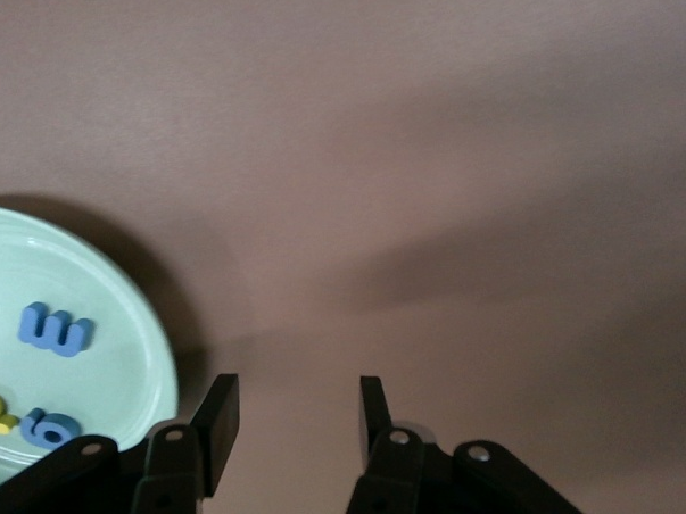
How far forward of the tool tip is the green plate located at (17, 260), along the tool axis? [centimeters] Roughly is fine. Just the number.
9

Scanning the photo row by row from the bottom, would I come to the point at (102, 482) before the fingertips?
yes

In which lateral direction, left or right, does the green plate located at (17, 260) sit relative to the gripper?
left

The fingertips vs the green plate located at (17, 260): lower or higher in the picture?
lower

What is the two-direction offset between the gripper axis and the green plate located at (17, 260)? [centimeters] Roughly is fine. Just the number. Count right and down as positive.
-16, -5

